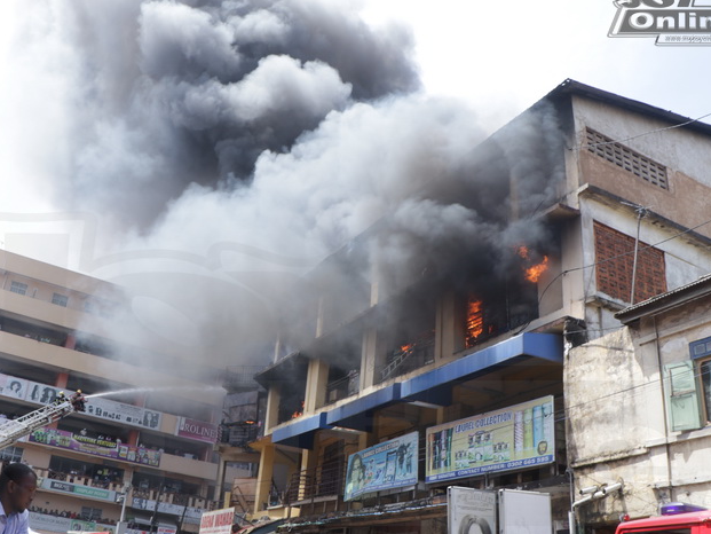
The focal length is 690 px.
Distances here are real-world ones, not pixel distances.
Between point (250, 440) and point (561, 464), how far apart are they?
1715 cm

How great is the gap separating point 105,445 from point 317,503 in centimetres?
2099

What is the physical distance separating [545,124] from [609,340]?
576 centimetres

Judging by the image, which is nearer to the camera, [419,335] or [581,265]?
[581,265]

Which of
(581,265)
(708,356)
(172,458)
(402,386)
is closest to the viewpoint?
(708,356)

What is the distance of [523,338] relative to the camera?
43.5 feet

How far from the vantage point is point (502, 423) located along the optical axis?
13.2 m

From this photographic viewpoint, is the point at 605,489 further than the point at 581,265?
No

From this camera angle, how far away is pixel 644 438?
11.2 m

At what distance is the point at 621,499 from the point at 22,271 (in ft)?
121

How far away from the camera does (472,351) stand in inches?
629

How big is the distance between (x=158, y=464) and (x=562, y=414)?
30899 millimetres

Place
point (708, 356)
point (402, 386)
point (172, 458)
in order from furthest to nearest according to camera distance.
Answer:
point (172, 458), point (402, 386), point (708, 356)

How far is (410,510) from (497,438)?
2361mm

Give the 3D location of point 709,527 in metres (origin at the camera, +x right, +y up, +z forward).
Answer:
(2.52, -1.86, 5.02)

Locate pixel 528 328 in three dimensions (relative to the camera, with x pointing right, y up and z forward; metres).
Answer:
(3.53, -1.26, 14.31)

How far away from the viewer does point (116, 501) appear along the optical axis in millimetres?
35848

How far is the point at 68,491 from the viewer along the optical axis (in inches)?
1370

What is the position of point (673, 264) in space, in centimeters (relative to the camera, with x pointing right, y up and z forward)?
(693, 6, 1540)

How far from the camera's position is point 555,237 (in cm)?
1472

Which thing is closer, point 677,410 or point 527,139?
point 677,410

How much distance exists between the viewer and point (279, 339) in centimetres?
2549

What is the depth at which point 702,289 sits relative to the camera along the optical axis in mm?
10887
